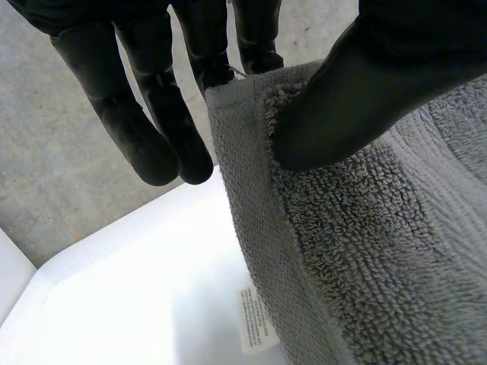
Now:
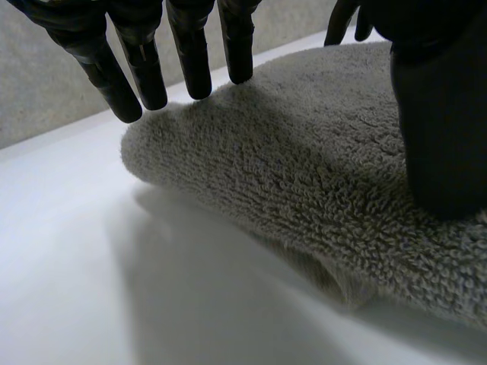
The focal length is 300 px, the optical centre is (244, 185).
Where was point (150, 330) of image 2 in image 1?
out of view
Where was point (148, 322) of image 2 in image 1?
out of view
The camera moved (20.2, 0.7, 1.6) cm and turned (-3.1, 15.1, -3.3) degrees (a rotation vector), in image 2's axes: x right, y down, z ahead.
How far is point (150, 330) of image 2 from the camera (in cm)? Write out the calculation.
Match in image 1: out of view, so can't triangulate
Depth ≈ 17.9 cm
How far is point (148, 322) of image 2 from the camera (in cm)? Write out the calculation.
Match in image 1: out of view, so can't triangulate
Depth ≈ 18.3 cm
